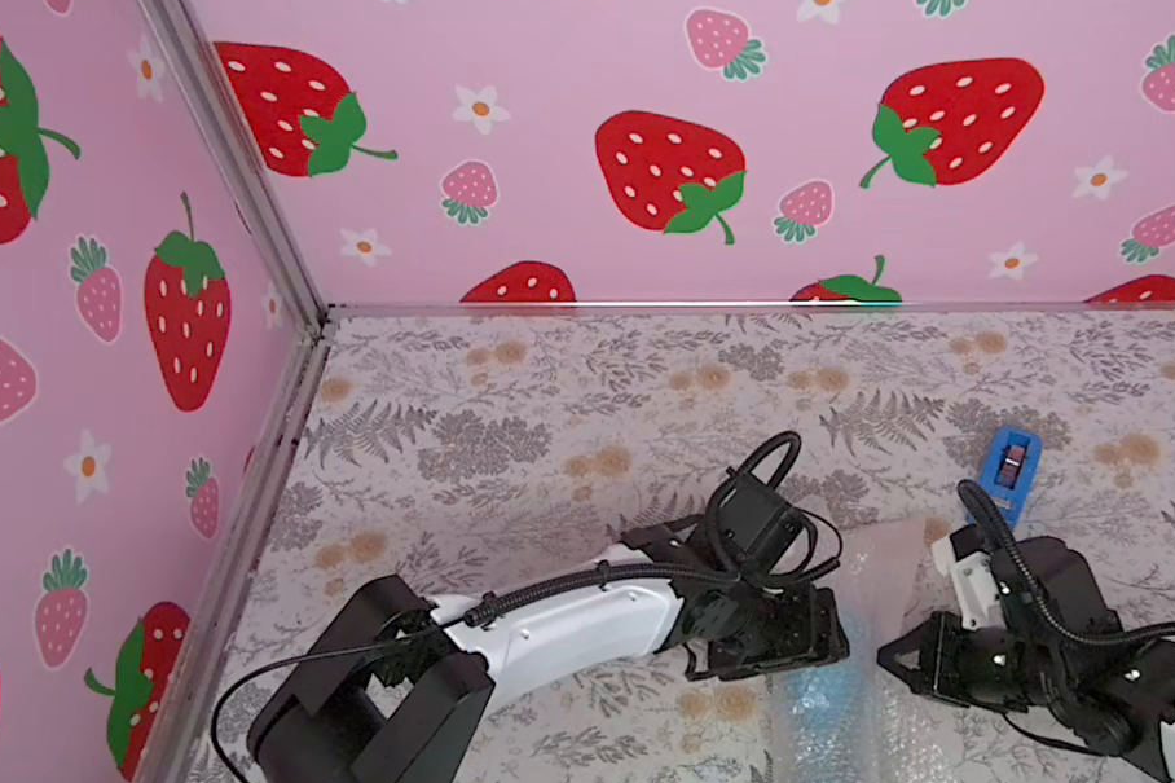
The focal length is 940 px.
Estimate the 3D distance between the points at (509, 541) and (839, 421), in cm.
40.5
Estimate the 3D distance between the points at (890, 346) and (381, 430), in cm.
63.6
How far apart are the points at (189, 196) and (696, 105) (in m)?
0.551
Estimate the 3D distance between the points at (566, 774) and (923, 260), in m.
0.755
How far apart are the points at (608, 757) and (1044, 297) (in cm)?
82.4
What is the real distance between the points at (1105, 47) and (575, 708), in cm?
87.4
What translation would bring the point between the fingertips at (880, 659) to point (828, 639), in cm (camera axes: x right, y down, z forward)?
-5.3, -3.1, -5.5
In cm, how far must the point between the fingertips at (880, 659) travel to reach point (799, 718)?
9.0
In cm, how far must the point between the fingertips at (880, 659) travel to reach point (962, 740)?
12.9
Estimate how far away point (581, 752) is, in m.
0.879
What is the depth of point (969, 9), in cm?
96.1
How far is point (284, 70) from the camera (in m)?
1.012
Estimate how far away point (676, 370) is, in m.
1.185
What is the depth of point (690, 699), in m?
0.913
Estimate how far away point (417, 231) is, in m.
1.183
